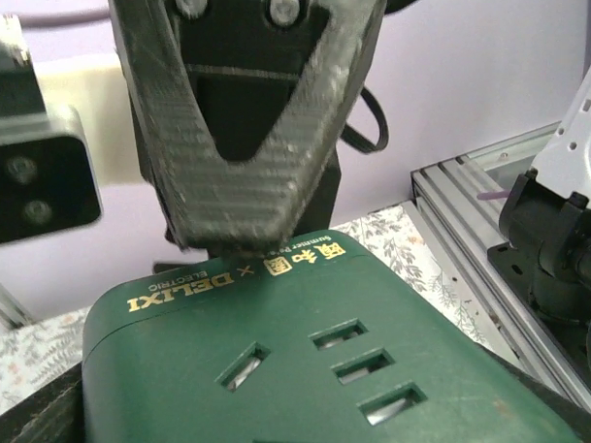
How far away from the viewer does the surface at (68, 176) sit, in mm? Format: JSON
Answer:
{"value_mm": 132}
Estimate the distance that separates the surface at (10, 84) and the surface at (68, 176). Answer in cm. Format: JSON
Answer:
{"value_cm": 3.0}
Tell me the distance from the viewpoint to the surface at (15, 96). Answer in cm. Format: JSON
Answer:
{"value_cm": 12.0}
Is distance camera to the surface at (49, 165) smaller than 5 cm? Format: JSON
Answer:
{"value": false}
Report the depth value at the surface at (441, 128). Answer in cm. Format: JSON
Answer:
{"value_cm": 64.9}
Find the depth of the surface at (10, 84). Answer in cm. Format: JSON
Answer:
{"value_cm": 11.8}
